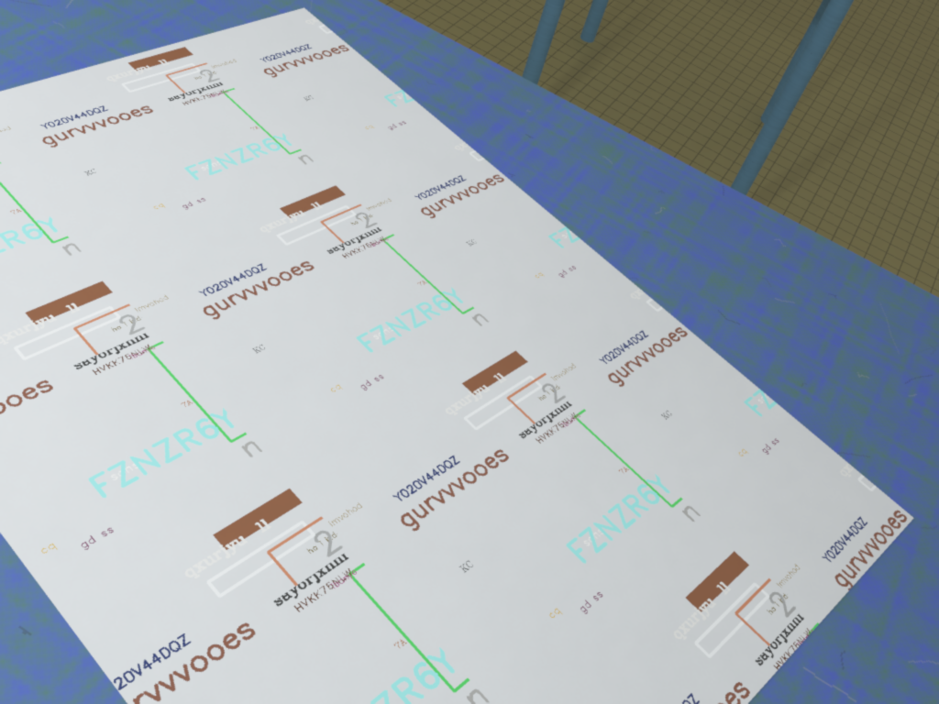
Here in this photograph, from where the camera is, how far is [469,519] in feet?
0.929

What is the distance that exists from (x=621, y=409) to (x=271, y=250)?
0.120 m

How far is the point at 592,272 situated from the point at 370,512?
129mm

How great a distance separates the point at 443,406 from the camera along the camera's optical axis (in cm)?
30.7

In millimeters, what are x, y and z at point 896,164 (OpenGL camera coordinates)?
(811, 356, -2008)

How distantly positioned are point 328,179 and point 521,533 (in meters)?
0.147

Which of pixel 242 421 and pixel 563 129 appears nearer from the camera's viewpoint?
pixel 242 421

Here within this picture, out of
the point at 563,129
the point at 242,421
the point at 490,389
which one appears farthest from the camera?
the point at 563,129

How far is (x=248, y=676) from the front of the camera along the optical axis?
24.1 centimetres

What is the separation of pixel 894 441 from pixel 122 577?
0.239 m

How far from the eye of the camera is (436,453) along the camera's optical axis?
295 millimetres

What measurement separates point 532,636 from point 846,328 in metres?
0.179

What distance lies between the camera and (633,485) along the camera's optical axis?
0.304m

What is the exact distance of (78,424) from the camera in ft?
0.900

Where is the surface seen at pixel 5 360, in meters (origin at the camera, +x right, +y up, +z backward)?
(-0.124, -0.002, -0.282)

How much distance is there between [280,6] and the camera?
0.425 m

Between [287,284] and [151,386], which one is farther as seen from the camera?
[287,284]

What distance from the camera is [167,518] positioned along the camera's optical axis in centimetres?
26.3

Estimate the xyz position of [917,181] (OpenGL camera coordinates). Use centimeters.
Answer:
(84.1, 31.9, -198.4)

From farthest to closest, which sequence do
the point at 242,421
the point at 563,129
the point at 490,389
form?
1. the point at 563,129
2. the point at 490,389
3. the point at 242,421

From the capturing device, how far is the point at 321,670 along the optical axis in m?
0.246

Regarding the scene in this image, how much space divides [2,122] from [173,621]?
0.187 m
